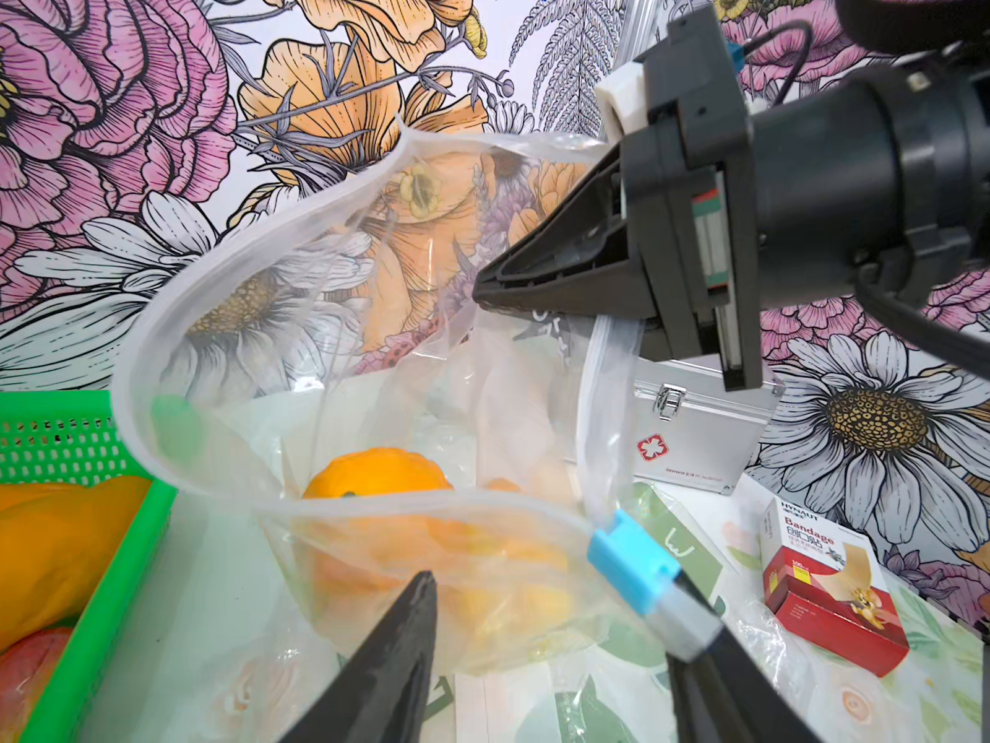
Question: Does the TCP fall short of the big mango located at (73, 537) after 0.28 metres along its heading?
Answer: Nope

Question: Distance from the end of the fingers to the green basket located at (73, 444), please.
Answer: Roughly 0.449 metres

Question: State the lateral offset of the big mango located at (73, 537) with respect to the gripper tips.
Answer: Left 0.302 metres

